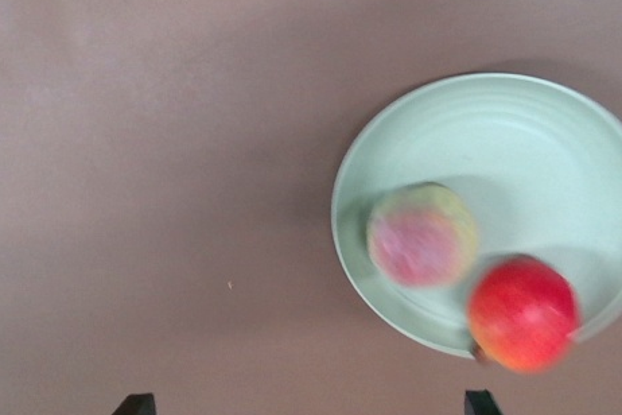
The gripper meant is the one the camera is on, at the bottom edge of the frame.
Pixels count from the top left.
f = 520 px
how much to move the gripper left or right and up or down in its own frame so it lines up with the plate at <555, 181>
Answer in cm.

16.2 right, then 5.7 up

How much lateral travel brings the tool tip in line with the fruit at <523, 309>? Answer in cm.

13.3 right

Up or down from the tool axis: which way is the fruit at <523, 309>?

down

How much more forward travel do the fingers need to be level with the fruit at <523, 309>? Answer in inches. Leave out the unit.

7.3

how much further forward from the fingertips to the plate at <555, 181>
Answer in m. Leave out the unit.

0.211

